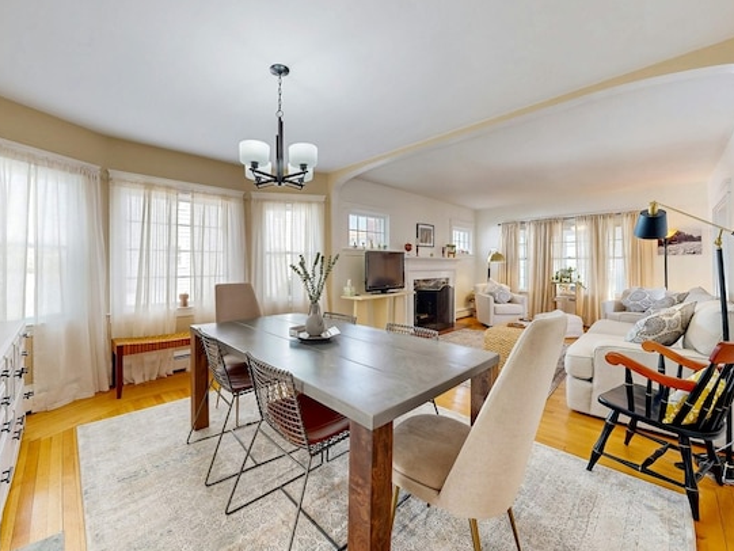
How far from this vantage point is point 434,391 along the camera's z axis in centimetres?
131

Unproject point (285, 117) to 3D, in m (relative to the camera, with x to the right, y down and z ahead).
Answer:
(-0.72, -1.40, 2.83)

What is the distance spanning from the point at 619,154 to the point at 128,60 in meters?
4.98

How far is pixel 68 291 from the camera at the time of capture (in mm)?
2889

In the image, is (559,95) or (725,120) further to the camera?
(725,120)

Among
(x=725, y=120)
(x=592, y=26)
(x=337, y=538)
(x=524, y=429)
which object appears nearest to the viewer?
(x=524, y=429)

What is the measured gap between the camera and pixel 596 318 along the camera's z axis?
6173 mm

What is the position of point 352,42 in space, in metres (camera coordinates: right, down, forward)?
(-0.09, -1.37, 1.88)

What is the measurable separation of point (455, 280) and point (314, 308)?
5.45 meters

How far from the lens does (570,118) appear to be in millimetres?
3027

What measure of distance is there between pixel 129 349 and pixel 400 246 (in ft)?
14.0

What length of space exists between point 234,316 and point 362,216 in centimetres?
307

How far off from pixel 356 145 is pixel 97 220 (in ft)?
8.84

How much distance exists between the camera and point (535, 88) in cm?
239

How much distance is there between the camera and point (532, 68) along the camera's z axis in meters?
2.15

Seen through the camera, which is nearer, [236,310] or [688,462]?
[688,462]

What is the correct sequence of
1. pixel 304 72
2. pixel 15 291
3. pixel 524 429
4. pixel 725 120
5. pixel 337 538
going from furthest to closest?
pixel 725 120 > pixel 15 291 > pixel 304 72 > pixel 337 538 > pixel 524 429

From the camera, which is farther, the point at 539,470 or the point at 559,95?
the point at 559,95

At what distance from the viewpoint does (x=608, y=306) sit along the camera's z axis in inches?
202

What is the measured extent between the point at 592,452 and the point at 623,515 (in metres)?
0.38

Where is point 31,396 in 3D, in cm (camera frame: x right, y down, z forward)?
(-274, 99, 257)

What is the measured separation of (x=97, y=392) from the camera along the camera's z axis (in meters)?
3.07

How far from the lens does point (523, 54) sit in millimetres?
2008
